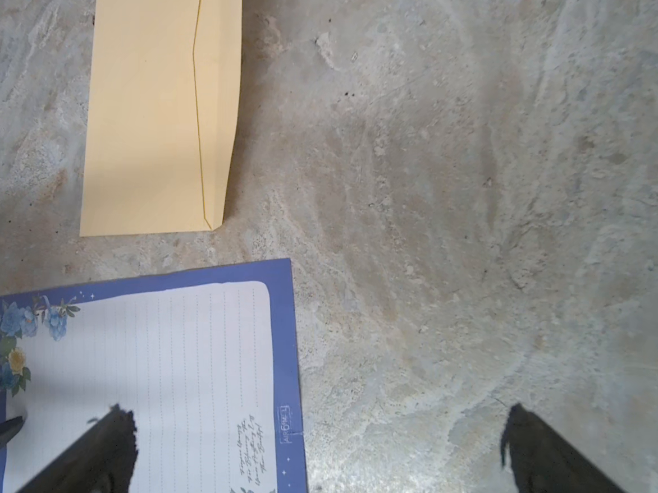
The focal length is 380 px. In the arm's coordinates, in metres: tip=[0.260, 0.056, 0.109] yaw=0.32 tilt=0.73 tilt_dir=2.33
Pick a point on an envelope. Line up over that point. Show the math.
Envelope: pixel (167, 10)
Where the gripper would land: (385, 362)
Gap right in the image ≈ -0.141 m
Gap up in the image ≈ 0.211 m
Image right, in the arm's axes = (cos(yaw), sin(yaw)) = (cos(0.32), sin(0.32)) = (0.949, 0.315)
Image up, in the arm's axes = (-sin(yaw), cos(yaw)) = (-0.315, 0.949)
Move = gap right · image right + gap up · image up = -0.141 · (0.949, 0.315) + 0.211 · (-0.315, 0.949) = (-0.200, 0.156) m
Goal = tip + move = (0.260, 0.056) + (-0.200, 0.156) = (0.060, 0.212) m
Length of the move = √((-0.200)² + 0.156²) = 0.254 m
Lined up to begin with (within 0.02 m)? 0.254 ≥ 0.02, so no
